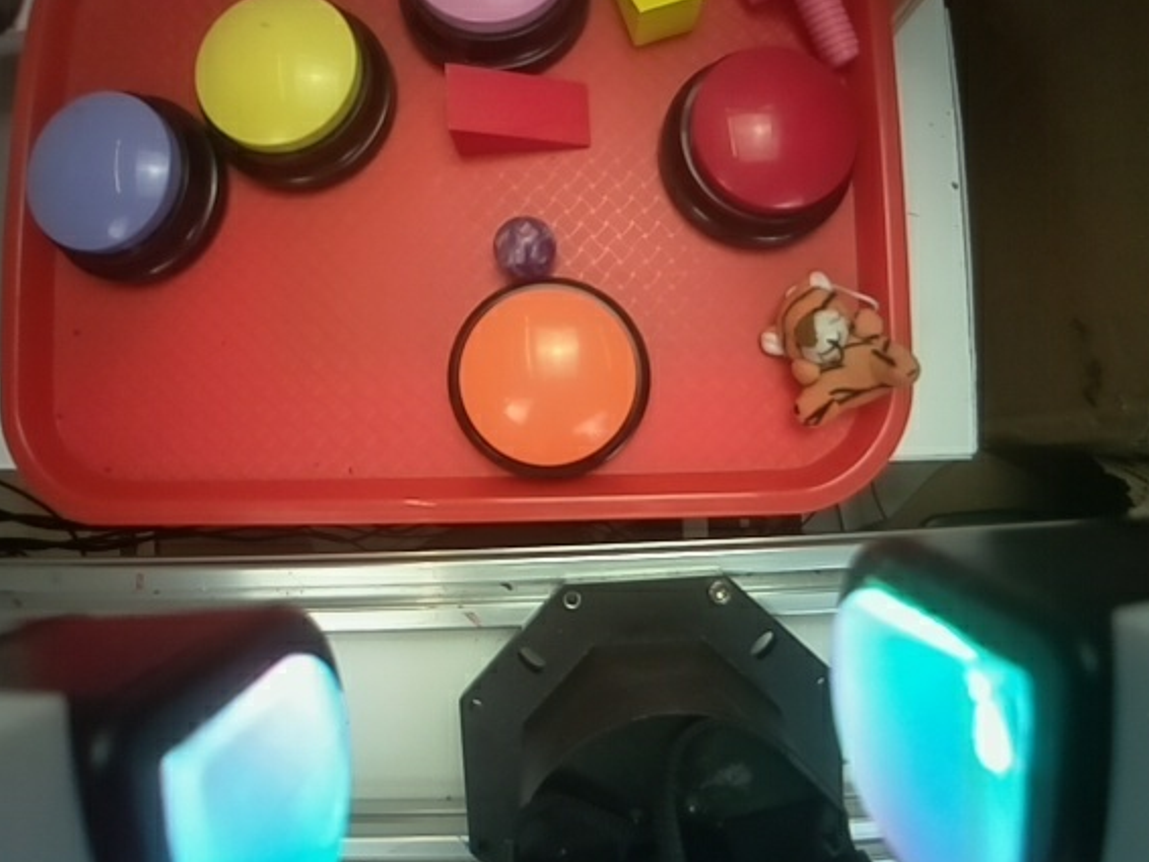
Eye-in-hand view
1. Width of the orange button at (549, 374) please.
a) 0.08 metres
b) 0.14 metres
a
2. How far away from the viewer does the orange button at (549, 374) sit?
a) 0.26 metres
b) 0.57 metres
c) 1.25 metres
a
